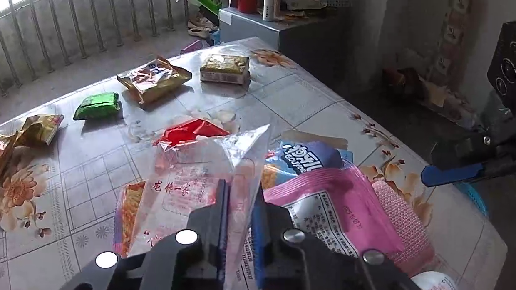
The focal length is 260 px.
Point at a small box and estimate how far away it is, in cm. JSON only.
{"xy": [225, 69], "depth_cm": 39.4}
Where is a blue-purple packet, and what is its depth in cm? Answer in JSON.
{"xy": [301, 163], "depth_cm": 18.8}
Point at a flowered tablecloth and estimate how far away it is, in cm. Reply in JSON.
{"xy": [77, 179], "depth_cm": 26.1}
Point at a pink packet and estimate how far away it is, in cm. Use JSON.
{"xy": [331, 204], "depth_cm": 15.7}
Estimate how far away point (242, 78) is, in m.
0.395
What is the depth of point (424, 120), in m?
1.060
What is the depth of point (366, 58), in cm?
119.5
